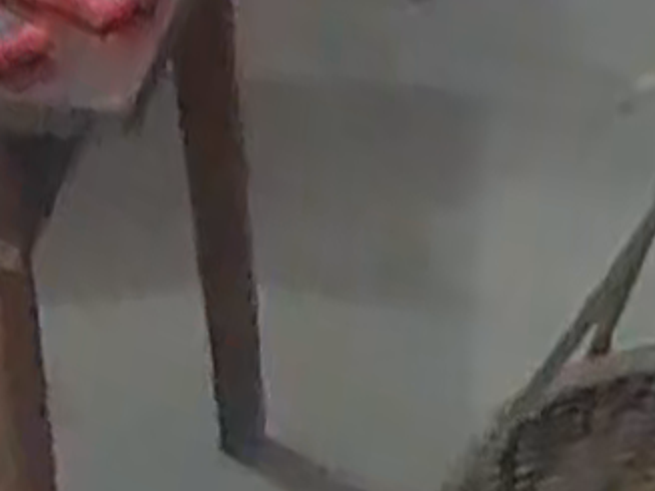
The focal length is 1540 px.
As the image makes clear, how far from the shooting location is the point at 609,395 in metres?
1.001

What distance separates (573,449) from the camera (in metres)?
1.028

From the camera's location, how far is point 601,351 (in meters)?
0.962

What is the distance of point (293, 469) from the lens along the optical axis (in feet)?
4.214

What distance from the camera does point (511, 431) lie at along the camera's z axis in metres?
1.012

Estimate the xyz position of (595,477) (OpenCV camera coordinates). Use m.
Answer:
(0.180, 0.156, 1.047)

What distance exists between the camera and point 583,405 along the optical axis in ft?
3.296

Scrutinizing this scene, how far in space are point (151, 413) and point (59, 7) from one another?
77.2cm

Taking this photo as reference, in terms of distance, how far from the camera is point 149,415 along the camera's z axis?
124.1 cm

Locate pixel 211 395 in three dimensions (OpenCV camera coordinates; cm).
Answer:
(-9.6, 12.4, 126.8)

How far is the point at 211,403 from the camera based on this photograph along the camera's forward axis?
1.273 meters

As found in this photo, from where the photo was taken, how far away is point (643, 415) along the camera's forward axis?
101.6cm

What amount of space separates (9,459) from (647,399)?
1.684 ft

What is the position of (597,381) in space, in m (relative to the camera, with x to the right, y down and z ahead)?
(0.170, 0.086, 0.983)
